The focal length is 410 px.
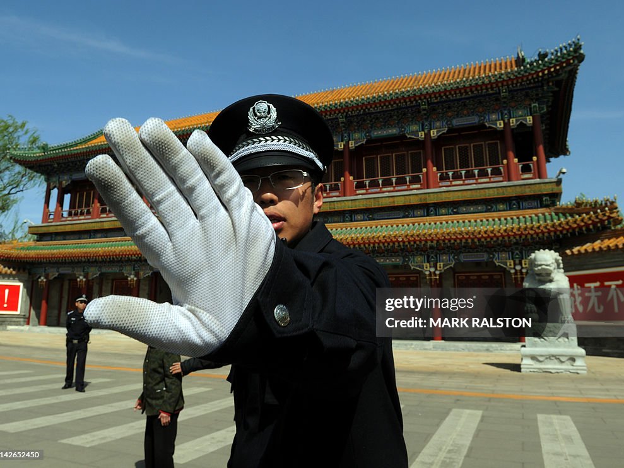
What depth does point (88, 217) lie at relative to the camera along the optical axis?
18.9 metres

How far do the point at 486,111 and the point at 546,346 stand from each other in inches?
320

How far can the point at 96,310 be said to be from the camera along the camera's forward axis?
0.54 metres

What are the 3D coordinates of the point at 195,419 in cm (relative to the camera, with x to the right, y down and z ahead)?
(-140, 223, 501)

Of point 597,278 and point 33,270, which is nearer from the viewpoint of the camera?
point 597,278

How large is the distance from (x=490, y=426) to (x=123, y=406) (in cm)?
460

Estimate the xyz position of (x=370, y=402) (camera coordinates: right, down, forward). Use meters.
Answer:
(0.14, 0.41, 1.00)

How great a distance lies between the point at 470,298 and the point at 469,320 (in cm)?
77

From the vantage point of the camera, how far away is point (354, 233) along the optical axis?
44.6 feet

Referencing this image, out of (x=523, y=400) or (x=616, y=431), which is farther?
(x=523, y=400)

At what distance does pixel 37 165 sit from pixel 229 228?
23.4m

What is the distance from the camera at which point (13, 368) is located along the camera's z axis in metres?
8.55

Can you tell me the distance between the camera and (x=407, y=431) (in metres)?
4.49

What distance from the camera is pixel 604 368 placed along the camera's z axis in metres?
9.14

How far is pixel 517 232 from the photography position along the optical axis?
37.9ft

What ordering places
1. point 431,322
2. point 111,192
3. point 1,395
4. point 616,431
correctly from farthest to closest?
point 431,322 > point 1,395 > point 616,431 > point 111,192

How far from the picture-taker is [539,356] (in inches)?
344

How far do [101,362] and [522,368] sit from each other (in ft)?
31.4

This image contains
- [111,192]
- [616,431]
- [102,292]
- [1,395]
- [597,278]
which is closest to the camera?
[111,192]

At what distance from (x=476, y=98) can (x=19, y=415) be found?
46.3 ft

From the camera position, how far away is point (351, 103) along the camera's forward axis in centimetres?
1451

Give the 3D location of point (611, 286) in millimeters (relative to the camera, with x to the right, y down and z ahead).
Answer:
(7549, 1325, 10437)

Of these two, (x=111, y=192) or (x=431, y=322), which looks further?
(x=431, y=322)
